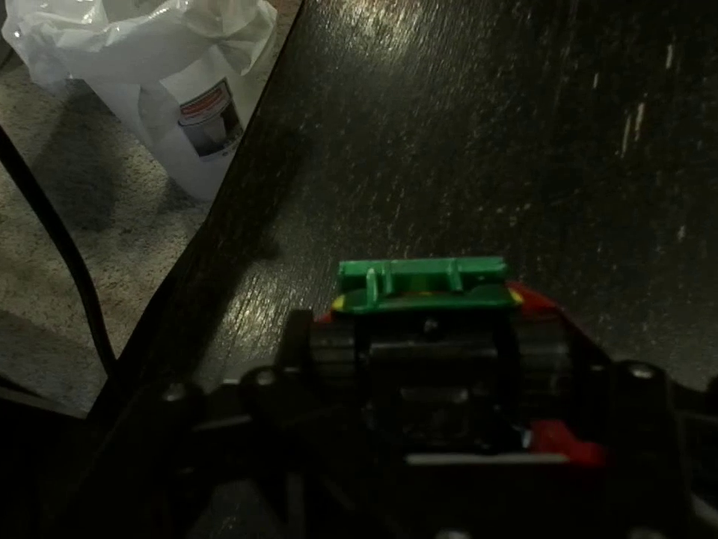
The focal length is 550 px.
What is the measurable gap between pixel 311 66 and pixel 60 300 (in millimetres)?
612

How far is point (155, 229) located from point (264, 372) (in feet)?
2.357

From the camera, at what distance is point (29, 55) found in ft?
1.687

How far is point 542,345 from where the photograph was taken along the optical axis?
13.9 centimetres

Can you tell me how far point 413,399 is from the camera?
0.140m

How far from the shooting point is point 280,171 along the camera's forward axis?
0.294 meters

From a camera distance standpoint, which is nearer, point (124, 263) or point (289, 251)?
point (289, 251)

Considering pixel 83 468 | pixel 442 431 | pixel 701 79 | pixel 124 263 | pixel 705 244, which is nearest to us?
pixel 442 431

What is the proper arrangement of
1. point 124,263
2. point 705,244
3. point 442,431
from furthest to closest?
1. point 124,263
2. point 705,244
3. point 442,431

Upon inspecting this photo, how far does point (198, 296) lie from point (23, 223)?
0.708 meters

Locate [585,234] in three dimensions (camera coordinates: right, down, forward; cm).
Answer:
(10.3, -1.6, 26.0)

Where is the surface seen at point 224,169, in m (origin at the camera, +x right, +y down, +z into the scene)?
(-0.176, -0.130, 0.705)

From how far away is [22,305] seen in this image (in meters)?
0.763

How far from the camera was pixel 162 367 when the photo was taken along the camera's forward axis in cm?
25.9

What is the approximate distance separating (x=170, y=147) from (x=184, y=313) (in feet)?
1.369

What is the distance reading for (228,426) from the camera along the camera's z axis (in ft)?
0.367

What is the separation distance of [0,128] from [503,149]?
0.782 feet

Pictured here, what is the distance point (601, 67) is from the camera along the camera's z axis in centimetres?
29.4

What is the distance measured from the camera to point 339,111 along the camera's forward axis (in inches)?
12.00

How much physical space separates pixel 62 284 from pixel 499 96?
2.287 feet

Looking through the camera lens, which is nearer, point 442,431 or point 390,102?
point 442,431

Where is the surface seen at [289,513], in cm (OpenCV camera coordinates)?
(-1.3, 4.7, 10.4)

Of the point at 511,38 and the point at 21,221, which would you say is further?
the point at 21,221
